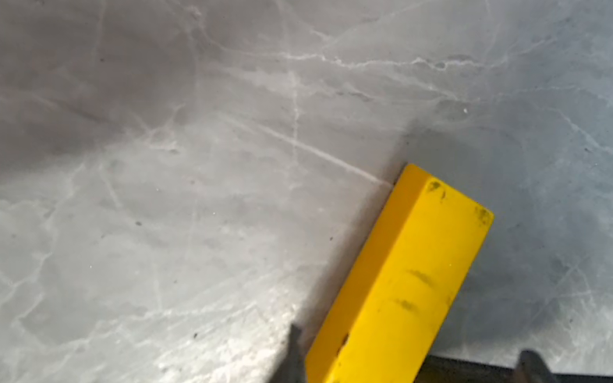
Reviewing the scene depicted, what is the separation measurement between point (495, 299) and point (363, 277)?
2.47 inches

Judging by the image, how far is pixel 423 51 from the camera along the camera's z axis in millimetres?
152

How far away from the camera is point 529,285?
7.60 inches

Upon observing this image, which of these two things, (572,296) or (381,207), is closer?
(381,207)

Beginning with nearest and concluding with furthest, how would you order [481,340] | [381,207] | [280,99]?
[280,99]
[381,207]
[481,340]

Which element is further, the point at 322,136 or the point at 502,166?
the point at 502,166

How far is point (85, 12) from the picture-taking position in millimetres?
124

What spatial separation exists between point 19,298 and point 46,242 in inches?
0.50

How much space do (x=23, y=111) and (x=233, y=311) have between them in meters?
0.070

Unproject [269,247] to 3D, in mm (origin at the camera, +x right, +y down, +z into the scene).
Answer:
(-9, 13, 156)

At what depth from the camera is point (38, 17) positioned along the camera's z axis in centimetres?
12.2

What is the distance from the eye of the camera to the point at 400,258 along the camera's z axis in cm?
15.2

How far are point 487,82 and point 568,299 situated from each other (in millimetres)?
95

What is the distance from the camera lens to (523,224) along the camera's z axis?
18.4 cm

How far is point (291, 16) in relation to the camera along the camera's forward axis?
0.449 ft

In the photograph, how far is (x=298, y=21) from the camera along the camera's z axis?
138 millimetres

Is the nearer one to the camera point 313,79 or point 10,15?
point 10,15

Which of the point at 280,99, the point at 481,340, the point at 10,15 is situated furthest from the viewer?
the point at 481,340

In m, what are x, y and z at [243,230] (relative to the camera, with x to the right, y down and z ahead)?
(-0.016, 0.009, 0.152)

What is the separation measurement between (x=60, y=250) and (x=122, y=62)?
0.043 m

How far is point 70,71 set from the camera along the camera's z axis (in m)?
0.128

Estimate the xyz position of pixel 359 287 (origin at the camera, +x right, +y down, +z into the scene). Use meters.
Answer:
(0.016, 0.025, 0.157)
